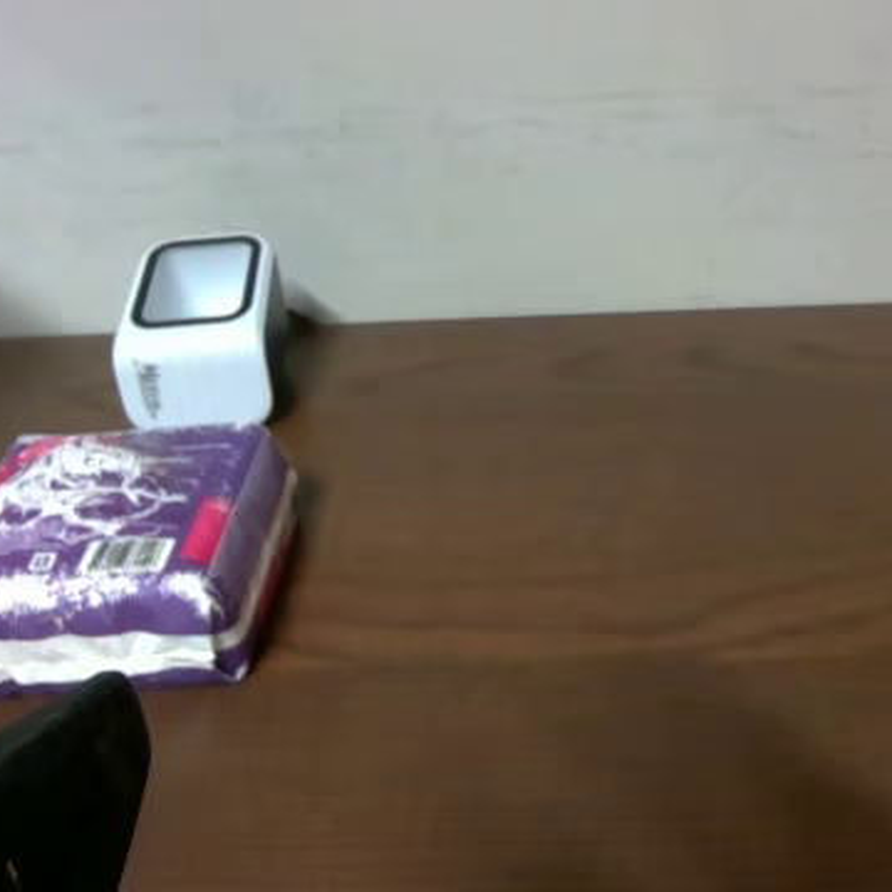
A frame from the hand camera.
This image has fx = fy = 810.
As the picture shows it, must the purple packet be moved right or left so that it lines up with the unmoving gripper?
Right.
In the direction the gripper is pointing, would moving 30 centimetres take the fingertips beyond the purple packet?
Yes.
